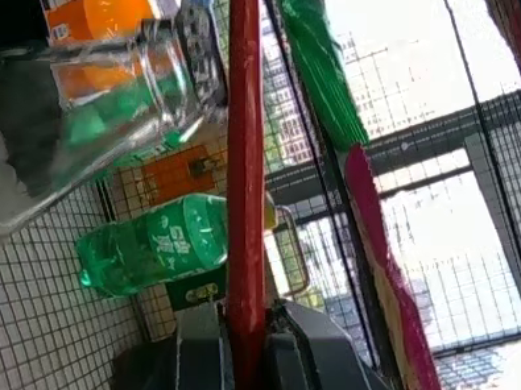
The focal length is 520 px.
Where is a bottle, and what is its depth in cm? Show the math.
Position in the image: (176, 241)
Edge pixels: (144, 213), (165, 281)
Size in the image = √((165 - 144)² + (281 - 213)²) = 71 px
True size ≈ 5.5 cm
Distance from the camera = focal length · true size / size in the image = 520 · 5.5 / 71 = 40.3 cm
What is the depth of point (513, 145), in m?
0.411
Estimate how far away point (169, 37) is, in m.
0.127
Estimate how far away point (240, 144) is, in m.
0.083
